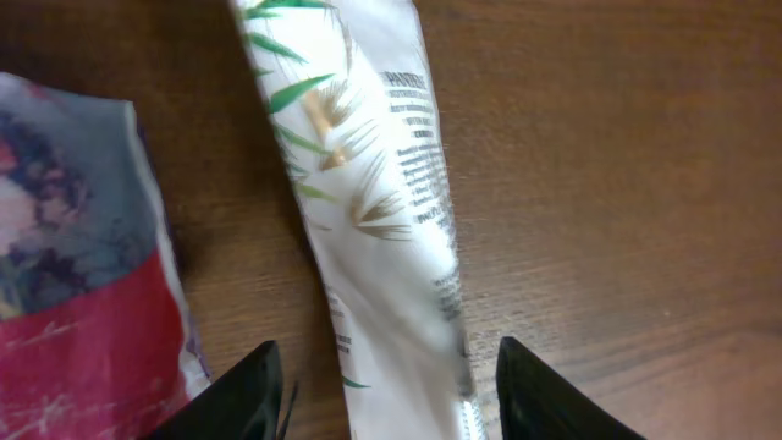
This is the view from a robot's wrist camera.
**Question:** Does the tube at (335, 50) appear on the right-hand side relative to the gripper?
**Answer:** no

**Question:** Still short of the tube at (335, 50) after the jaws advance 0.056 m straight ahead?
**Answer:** no

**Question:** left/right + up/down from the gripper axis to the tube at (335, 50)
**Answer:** 0.013 m to the left, then 0.067 m up

